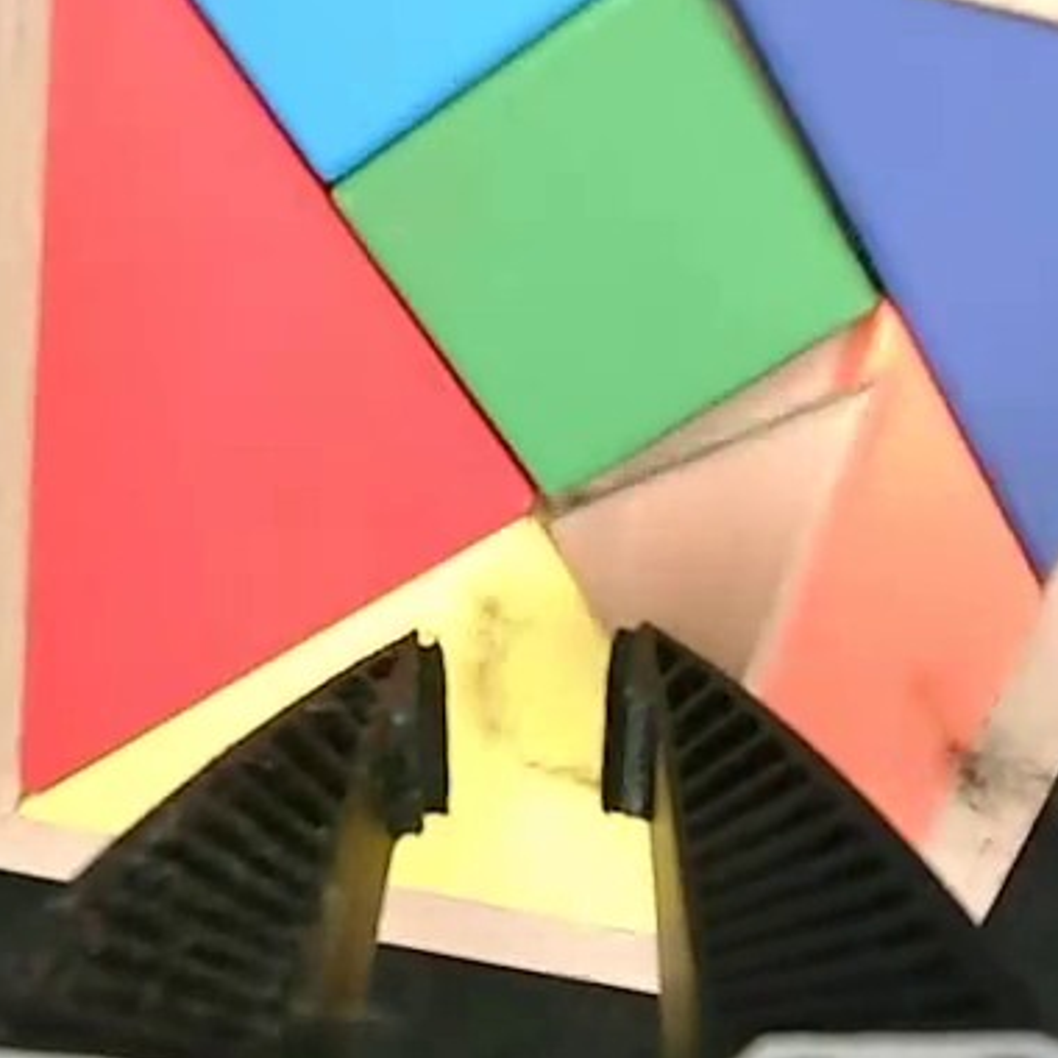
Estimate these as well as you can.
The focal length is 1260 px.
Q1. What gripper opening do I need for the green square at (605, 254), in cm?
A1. Around 3.9 centimetres, I'd say.

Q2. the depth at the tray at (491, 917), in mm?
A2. Somewhere near 160 millimetres.

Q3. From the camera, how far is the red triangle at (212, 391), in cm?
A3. Looks like 13.1 centimetres.

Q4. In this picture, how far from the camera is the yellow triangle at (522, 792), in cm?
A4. The yellow triangle at (522, 792) sits about 15.2 centimetres away.

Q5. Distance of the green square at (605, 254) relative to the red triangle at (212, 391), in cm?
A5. They're about 4.3 centimetres apart.

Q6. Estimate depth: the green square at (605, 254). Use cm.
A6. 12.3 centimetres.

